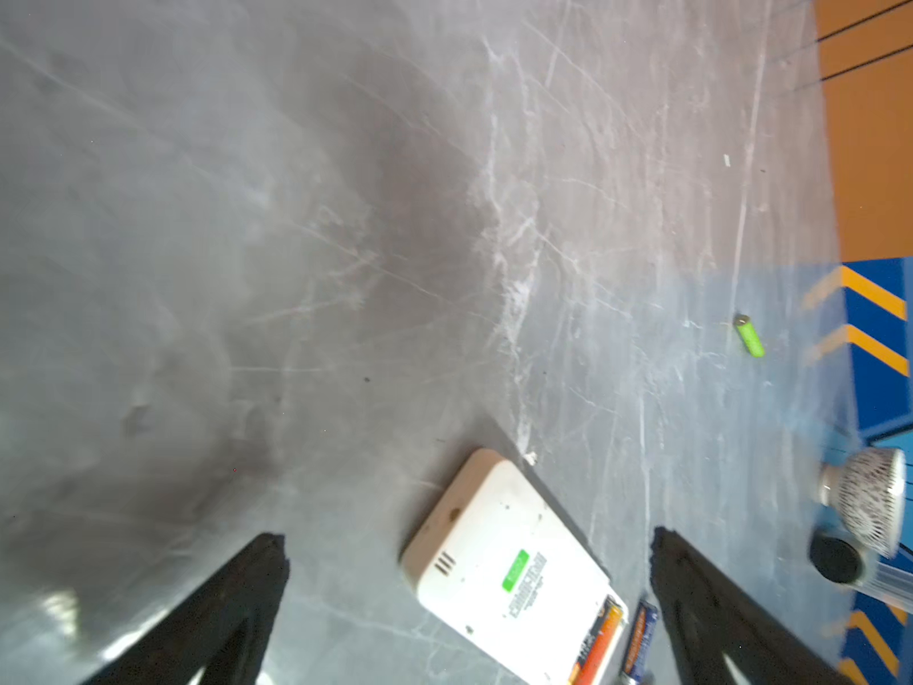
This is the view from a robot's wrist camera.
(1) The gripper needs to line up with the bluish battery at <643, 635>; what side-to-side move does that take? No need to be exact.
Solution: right: 4 in
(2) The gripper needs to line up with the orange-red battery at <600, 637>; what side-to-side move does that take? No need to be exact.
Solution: right: 3 in
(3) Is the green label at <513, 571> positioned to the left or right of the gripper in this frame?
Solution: right
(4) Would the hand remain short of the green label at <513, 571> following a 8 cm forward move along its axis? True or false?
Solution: false
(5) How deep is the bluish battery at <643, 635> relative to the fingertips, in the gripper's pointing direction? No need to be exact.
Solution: 3 in
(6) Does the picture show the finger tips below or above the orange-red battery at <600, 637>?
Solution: above
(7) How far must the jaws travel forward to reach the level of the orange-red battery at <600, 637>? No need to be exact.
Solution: 2 in
